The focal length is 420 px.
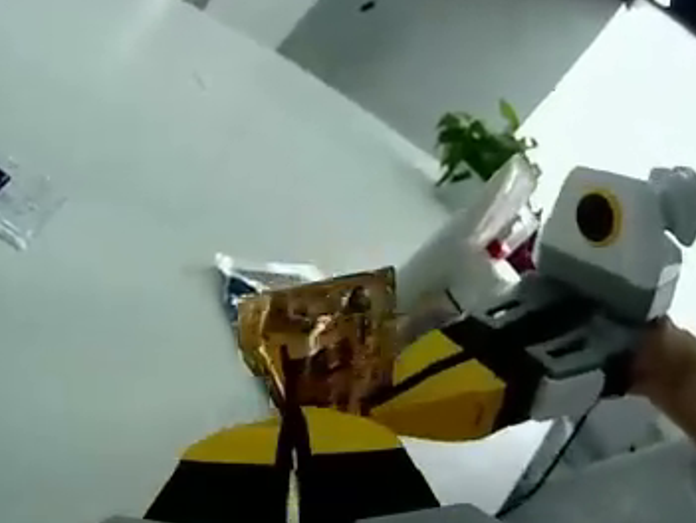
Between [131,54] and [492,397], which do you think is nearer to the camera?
[492,397]

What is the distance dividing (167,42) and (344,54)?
2976mm

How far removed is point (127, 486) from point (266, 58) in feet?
3.411

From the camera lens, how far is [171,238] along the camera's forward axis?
0.849 feet

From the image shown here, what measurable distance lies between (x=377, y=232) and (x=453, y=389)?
0.439 meters

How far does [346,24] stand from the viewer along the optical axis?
3166 millimetres

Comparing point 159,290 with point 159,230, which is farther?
point 159,230

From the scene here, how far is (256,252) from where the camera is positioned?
324 millimetres

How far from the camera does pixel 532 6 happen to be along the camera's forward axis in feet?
7.850

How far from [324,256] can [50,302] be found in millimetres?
269

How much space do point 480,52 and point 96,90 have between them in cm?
289.9

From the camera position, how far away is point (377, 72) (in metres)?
3.018

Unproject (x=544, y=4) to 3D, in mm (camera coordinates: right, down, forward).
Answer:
(1490, -1738, 2349)

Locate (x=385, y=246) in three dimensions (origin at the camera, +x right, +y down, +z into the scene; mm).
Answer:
(50, -19, 551)

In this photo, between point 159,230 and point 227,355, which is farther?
point 159,230

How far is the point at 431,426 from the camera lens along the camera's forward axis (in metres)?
0.141

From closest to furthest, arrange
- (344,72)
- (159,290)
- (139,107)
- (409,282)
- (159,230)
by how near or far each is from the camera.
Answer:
1. (159,290)
2. (159,230)
3. (409,282)
4. (139,107)
5. (344,72)

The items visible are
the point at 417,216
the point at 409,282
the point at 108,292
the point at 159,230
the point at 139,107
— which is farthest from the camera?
the point at 417,216

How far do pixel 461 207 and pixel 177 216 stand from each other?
1007 mm

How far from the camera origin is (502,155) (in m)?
1.096

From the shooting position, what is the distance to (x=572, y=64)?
2.281 metres

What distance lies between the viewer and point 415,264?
12.31 inches

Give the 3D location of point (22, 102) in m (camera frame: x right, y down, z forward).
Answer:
(-0.235, -0.114, 0.223)
